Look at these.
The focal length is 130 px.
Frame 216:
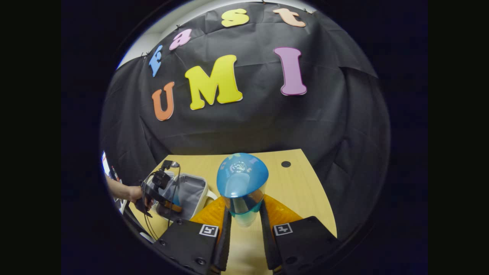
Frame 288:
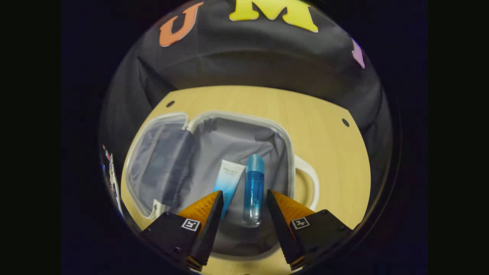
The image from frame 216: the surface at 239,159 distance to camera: 9.4 centimeters
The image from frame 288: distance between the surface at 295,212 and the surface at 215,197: 8.6 centimeters
